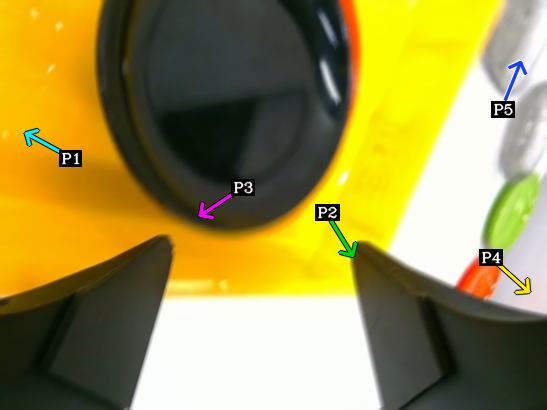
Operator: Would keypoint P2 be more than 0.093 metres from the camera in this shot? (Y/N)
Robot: Y
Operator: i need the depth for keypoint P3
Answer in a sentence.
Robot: I'd say 0.163 metres.
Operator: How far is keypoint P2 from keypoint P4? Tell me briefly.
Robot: About 0.745 metres, straight-line.
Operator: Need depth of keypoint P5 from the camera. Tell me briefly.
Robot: Close to 0.399 metres.
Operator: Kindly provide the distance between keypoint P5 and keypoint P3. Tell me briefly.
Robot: Approximately 0.444 metres.
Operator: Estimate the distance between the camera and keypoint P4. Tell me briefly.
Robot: 0.687 metres.
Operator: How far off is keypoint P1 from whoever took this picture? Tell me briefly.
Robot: 0.148 metres or so.
